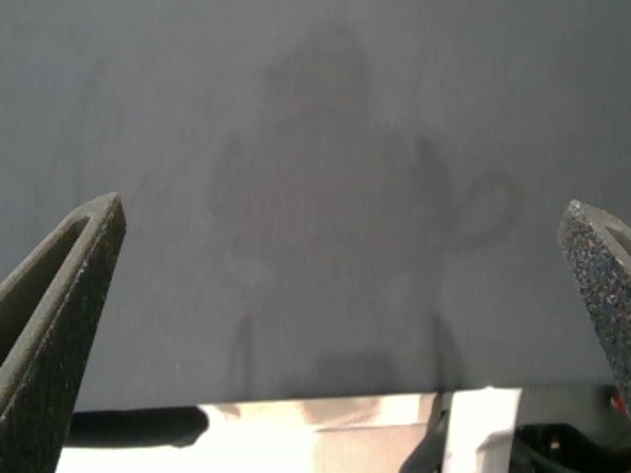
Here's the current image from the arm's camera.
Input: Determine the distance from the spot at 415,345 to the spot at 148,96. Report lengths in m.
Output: 0.209
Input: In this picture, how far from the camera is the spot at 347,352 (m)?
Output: 0.310
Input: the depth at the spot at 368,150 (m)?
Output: 0.326
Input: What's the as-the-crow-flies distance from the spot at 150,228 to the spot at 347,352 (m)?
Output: 0.131
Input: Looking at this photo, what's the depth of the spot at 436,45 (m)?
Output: 0.333
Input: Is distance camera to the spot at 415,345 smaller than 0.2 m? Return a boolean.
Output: false
